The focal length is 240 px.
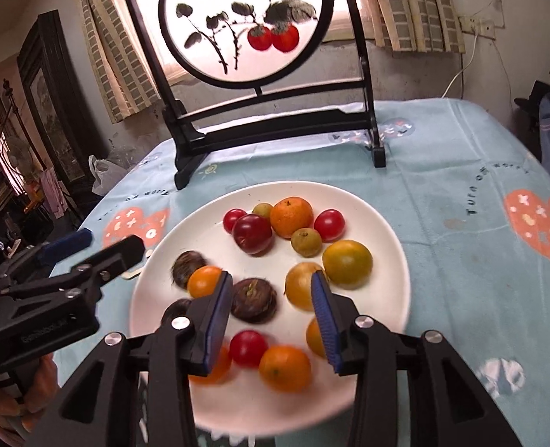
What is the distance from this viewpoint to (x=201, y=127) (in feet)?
3.530

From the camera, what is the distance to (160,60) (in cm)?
94.2

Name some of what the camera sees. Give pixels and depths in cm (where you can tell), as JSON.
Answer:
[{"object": "black wooden stand", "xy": [277, 119], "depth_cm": 37.3}, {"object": "white plate", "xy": [386, 235], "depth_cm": 18.9}, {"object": "brown chestnut", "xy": [188, 267]}, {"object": "yellow fruit", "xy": [303, 284], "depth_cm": 16.5}]

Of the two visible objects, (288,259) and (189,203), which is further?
(189,203)

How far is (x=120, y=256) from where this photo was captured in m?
0.117

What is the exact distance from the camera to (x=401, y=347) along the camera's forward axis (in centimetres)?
6.7

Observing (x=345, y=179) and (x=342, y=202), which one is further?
(x=345, y=179)

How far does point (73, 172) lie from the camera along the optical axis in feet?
4.012

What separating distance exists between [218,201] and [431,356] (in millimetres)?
272

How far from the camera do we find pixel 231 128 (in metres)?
0.401

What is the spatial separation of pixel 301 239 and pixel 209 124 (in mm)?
1038

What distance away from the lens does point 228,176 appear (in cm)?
38.0

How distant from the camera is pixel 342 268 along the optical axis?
17.8cm

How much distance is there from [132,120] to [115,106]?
0.328 meters

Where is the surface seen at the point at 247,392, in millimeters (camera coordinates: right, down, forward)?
(-21, 129, 148)

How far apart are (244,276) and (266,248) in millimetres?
38

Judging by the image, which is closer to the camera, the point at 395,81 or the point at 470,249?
the point at 470,249

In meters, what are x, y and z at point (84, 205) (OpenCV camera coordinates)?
(-1.488, -0.128, 1.425)
